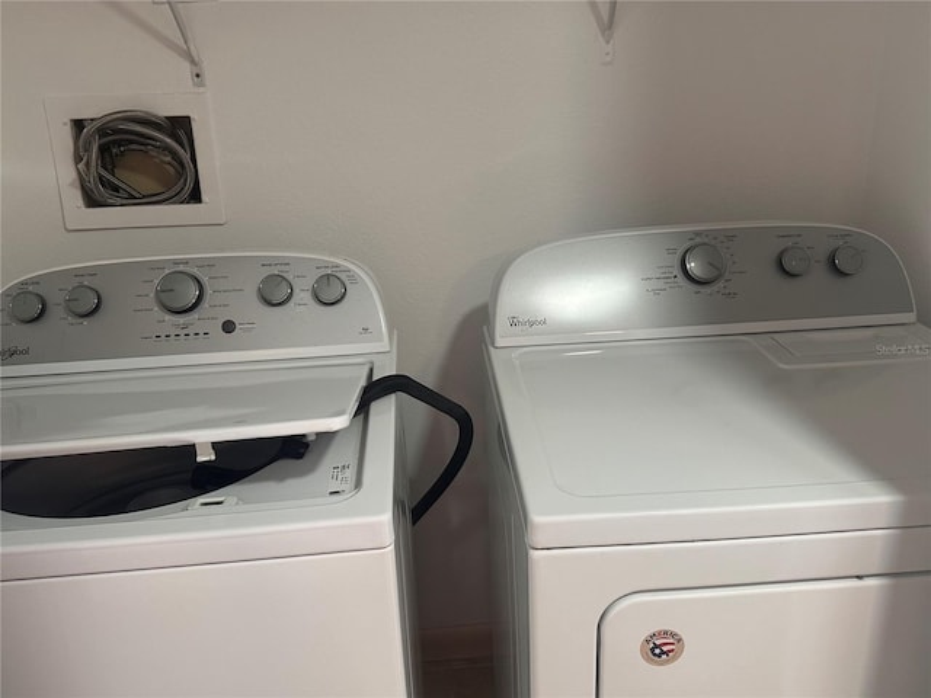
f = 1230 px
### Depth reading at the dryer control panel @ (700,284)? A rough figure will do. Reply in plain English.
It's roughly 2.1 m from the lens.

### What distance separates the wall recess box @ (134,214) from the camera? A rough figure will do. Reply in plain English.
2.2 m.

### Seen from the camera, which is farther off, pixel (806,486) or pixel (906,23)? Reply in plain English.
Pixel (906,23) is deeper.

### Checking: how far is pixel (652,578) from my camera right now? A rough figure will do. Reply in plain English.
The camera is 1.6 m from pixel (652,578).

